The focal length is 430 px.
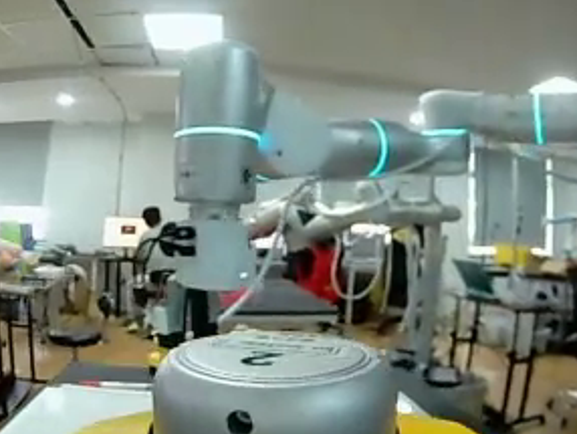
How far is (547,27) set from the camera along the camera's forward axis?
2609 millimetres

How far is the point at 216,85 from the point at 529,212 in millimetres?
5203

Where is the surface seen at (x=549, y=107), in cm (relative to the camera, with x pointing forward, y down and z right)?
(64.1, -19.8, 46.4)

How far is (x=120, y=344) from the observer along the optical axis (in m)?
3.452

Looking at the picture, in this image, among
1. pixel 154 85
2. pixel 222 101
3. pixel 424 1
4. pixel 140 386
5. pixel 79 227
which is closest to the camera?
pixel 222 101

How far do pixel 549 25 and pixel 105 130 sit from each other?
4603 millimetres

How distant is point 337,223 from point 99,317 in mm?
2690

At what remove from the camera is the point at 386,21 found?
9.729 ft

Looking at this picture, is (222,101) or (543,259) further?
(543,259)

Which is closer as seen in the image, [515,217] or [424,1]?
[424,1]

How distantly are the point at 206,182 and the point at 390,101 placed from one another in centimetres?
436.9

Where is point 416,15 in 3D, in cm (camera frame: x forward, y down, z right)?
(281.3, -149.8, 94.7)

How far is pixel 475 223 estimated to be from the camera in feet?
15.691

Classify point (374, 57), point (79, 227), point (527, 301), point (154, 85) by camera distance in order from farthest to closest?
point (79, 227) > point (154, 85) > point (374, 57) > point (527, 301)

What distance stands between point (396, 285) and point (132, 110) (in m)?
3.509

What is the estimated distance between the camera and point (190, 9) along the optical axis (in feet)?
9.248

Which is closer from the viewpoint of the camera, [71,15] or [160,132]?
[71,15]

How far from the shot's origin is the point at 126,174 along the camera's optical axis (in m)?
4.635

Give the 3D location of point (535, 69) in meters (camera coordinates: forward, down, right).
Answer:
(3.436, -1.433, 2.367)

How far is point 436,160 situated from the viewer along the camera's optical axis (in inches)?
29.48

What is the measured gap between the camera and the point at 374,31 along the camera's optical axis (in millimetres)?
3151

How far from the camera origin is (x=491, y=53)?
10.663 ft

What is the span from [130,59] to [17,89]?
4.424ft
